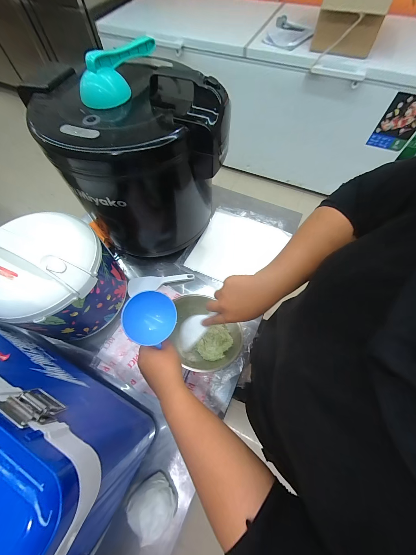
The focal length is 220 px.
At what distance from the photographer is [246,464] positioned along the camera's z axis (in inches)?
11.68

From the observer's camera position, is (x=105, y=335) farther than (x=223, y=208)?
No

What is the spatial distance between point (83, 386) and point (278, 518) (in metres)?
0.351

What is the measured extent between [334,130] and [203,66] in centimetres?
96.5

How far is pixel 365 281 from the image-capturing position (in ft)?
0.755

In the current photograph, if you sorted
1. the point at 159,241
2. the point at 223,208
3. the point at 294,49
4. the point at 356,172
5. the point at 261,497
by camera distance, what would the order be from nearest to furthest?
the point at 261,497 → the point at 159,241 → the point at 223,208 → the point at 294,49 → the point at 356,172

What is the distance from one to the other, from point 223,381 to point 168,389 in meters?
0.210

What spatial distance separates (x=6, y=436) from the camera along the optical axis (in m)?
0.183

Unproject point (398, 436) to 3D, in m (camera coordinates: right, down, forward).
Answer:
(0.130, 0.109, 0.151)

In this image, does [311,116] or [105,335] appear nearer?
[105,335]

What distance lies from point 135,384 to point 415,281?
1.722 feet

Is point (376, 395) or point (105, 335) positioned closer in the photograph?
point (376, 395)

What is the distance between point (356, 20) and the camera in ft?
3.642

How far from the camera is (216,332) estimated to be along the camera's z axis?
0.533 meters

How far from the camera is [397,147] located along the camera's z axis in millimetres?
1424

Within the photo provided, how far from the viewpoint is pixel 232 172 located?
2.063 metres

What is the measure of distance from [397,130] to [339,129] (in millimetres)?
331

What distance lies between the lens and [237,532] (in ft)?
0.828

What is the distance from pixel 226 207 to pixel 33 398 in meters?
0.701

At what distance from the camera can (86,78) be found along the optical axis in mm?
405

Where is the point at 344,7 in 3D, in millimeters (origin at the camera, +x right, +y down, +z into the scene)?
(670, -1325, 1084)

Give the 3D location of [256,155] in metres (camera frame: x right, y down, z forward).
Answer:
(0.412, -1.027, 1.867)

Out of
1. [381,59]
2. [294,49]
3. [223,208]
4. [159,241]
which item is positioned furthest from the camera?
[294,49]
